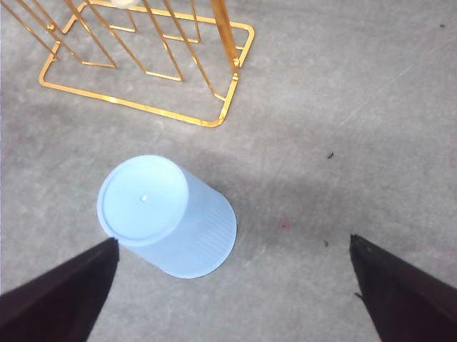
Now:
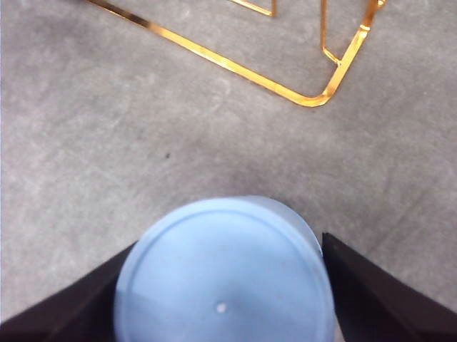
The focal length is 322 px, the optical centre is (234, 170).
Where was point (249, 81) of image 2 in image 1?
[174, 119]
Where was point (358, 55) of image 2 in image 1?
[234, 94]
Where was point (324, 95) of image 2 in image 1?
[220, 118]
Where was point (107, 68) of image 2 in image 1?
[83, 128]
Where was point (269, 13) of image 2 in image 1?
[180, 79]
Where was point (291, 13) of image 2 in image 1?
[193, 78]
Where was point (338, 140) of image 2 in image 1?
[231, 143]
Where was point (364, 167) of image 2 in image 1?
[248, 155]
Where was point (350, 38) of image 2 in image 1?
[229, 85]
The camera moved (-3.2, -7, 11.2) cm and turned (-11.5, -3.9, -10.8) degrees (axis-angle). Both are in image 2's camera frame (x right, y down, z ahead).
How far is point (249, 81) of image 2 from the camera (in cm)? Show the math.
Match in image 1: (174, 119)
Lens distortion: small
With the camera's turn undone = (174, 119) rotated by (11.5, 3.9, 10.8) degrees = (211, 42)
Shift in y = 42 - 81 = -39 px
Pixels from centre = 42 - 170 = -128 px
Depth = (focal length * move down - pixels from centre * move ahead) / shift = (322 * (-7) - (-128) * 11.2) / (-39) = (-2254 - (-1433.6)) / (-39) = -820.4 / (-39) = 21.0 cm
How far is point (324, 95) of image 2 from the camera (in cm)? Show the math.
Match in image 1: (220, 118)
Lens distortion: small
With the camera's turn undone = (220, 118) rotated by (11.5, 3.9, 10.8) degrees = (259, 49)
Shift in x = 259 - 324 = -65 px
Pixels from centre = 259 - 234 = 25 px
Depth = (focal length * move right - pixels from centre * move ahead) / shift = (322 * (-3.2) - 25 * 11.2) / (-65) = (-1030.4 - 280) / (-65) = -1310.4 / (-65) = 20.2 cm
